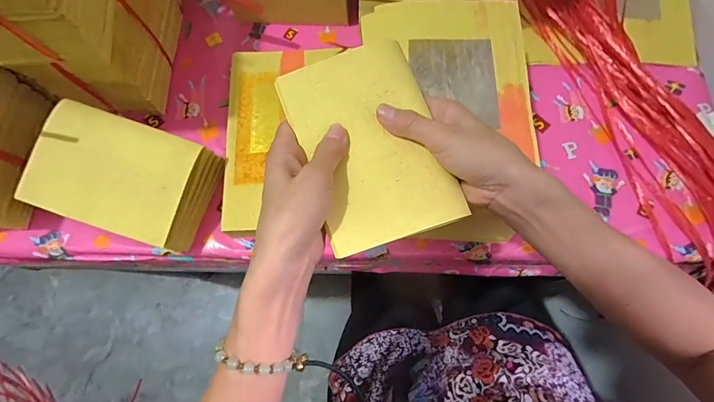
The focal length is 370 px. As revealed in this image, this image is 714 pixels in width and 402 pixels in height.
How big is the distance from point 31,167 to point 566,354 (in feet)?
2.294

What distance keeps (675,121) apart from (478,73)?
0.870ft

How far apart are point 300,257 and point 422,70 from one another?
0.243 metres

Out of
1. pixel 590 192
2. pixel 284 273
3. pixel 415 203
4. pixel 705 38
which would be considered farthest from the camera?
pixel 705 38

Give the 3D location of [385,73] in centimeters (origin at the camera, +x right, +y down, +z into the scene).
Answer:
(2.4, -10.6, 30.8)

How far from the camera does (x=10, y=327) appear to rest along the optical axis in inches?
43.29

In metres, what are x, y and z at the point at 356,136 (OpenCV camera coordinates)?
(0.000, -0.052, 0.299)

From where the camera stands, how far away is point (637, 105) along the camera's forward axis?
0.464 m

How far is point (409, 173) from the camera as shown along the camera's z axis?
286 mm

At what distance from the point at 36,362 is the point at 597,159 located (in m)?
1.482

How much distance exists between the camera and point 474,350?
0.530m

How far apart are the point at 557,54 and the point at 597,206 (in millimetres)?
212

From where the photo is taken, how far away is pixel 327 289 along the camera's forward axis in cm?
120.2

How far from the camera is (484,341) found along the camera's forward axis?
544 millimetres

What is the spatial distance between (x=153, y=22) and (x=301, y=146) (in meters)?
0.312

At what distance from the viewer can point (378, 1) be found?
18.32 inches

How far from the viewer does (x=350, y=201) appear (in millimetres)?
281

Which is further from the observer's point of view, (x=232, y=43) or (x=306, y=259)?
(x=232, y=43)

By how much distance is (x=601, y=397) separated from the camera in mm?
693

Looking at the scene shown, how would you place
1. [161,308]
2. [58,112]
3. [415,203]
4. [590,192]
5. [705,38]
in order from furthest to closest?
[161,308], [705,38], [590,192], [58,112], [415,203]

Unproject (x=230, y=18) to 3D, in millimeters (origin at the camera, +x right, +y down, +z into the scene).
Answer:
(-181, -261, 529)

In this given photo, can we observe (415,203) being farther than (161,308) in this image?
No

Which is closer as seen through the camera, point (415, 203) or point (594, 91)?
point (415, 203)
